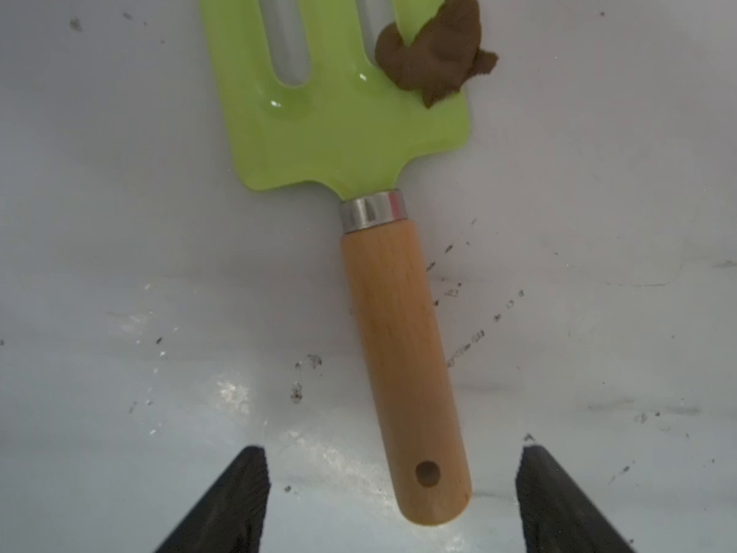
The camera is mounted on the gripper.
Looking at this photo, what's the depth of the spot at x=632, y=195, in millimetres? A rough figure will do. Answer: Approx. 132 mm.
Find the real distance, not the image one, between the spot at x=632, y=195 and the hand trowel at x=353, y=137. In millimetres, please. A rough figure will do. Answer: Approx. 97 mm.
So how far away from us is the hand trowel at x=353, y=137 in this picture, in millimetres? A rough figure will do. Answer: Approx. 115 mm.
